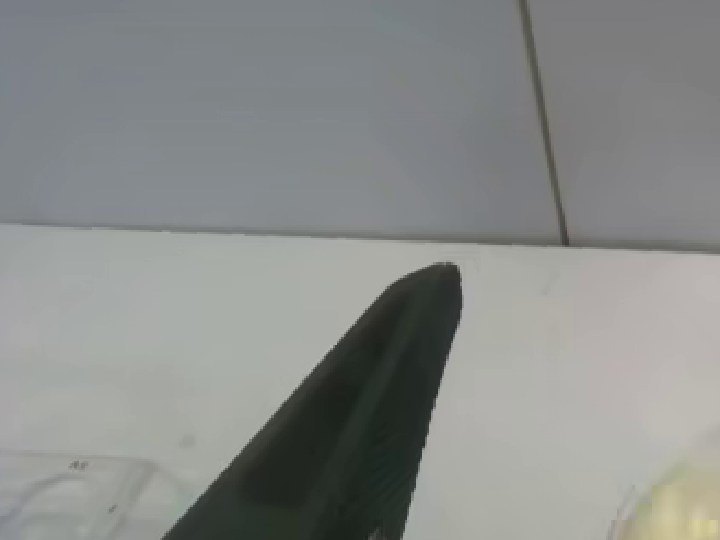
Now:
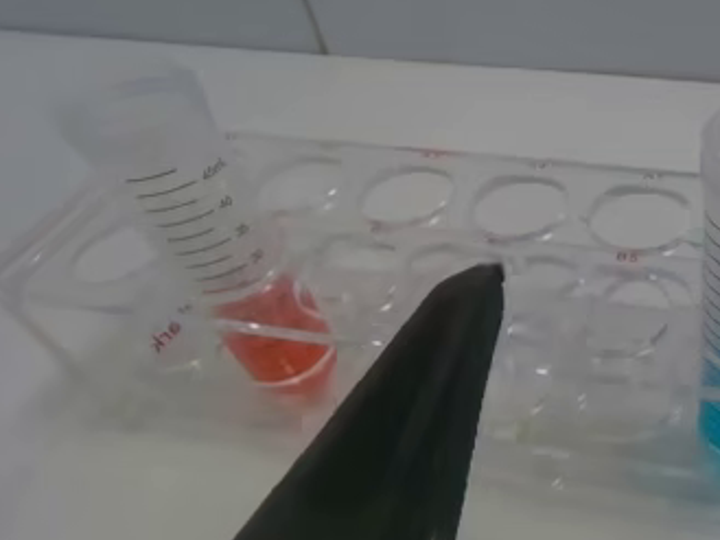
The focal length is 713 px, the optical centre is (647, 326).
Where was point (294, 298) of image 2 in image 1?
out of view
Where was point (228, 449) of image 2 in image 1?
out of view
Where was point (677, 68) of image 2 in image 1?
[246, 224]
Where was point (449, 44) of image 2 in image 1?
[34, 210]
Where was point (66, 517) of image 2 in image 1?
out of view
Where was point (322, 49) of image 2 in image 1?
out of view
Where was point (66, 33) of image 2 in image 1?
out of view
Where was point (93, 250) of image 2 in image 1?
out of view
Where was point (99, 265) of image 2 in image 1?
out of view
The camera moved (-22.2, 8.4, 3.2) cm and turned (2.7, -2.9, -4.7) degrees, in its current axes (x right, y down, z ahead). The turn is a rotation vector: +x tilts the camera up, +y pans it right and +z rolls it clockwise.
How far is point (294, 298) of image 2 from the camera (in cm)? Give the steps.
In image 1: out of view, so can't triangulate
Depth by eye ≈ 20.5 cm
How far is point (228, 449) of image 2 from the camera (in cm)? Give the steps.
In image 1: out of view, so can't triangulate
Depth by eye ≈ 24.2 cm
